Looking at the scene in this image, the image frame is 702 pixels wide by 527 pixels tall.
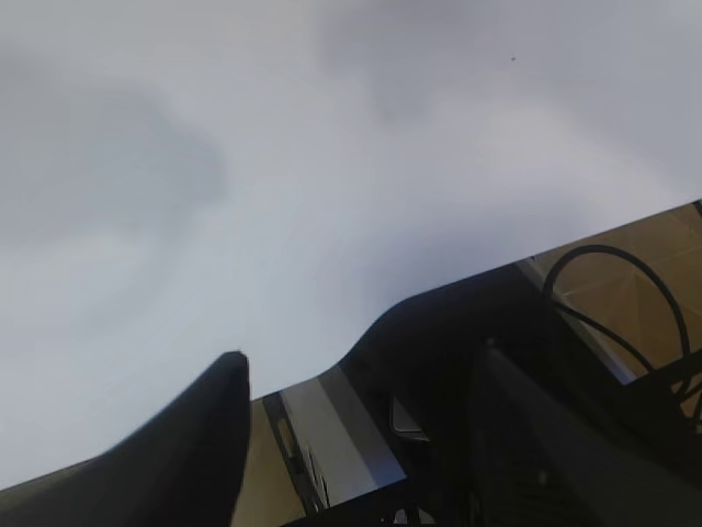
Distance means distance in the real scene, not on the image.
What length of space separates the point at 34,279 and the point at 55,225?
26 mm

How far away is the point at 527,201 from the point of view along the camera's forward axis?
0.29 m

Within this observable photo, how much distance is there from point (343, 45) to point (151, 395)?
0.19m

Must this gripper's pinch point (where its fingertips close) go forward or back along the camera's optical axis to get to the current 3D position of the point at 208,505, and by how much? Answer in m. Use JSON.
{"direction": "back", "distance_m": 0.029}

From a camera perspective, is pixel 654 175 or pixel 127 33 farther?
pixel 654 175

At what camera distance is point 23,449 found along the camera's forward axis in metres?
0.25

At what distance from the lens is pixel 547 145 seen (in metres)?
0.29

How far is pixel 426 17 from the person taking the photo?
0.26 meters

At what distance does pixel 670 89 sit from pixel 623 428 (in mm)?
335

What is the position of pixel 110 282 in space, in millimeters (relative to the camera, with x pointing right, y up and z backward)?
(-109, -17, -246)

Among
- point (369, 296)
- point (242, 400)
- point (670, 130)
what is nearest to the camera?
point (242, 400)

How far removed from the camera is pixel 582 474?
0.07 m

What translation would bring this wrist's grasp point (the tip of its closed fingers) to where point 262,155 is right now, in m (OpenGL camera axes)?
(-0.044, 0.074, -0.131)

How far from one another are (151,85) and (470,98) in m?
0.15

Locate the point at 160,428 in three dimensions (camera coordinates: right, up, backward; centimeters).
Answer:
(-3.0, -2.9, -8.6)

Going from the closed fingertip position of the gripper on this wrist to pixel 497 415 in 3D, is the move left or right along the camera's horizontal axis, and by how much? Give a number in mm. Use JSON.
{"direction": "right", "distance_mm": 25}

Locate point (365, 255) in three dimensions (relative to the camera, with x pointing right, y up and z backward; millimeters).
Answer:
(7, -5, -273)

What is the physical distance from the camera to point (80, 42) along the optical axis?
8.81 inches

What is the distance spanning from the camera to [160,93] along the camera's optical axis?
23.5cm

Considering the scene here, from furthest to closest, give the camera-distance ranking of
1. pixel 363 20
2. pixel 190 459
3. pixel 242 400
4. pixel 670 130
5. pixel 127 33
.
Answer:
pixel 670 130
pixel 363 20
pixel 127 33
pixel 242 400
pixel 190 459

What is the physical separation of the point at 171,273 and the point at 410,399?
1.324 ft

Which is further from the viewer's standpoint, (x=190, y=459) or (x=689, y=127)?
(x=689, y=127)

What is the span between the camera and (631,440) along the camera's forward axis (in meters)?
0.49

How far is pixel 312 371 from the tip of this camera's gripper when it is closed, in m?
0.16

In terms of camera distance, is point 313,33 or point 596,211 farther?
point 596,211

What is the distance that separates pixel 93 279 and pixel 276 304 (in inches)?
3.28

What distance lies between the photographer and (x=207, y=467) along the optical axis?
91mm
